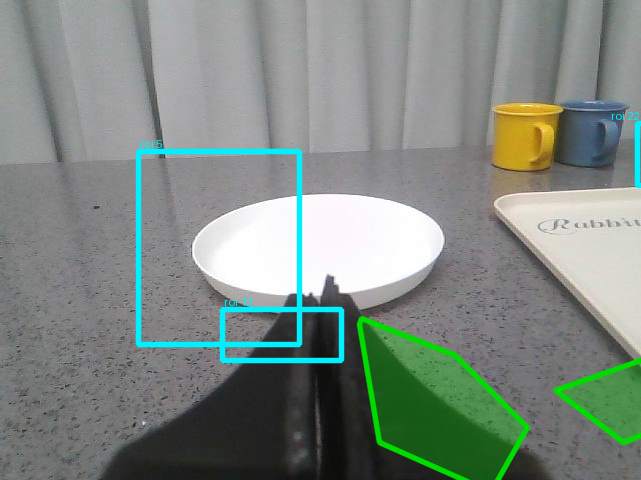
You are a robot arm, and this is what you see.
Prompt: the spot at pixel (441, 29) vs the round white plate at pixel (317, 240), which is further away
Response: the spot at pixel (441, 29)

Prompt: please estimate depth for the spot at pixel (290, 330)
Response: approximately 100 mm

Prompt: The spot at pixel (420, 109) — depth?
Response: approximately 683 mm

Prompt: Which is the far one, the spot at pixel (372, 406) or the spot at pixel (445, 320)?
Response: the spot at pixel (445, 320)

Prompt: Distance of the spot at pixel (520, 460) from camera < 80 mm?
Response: yep

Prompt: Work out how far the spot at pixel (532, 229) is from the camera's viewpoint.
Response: approximately 404 mm

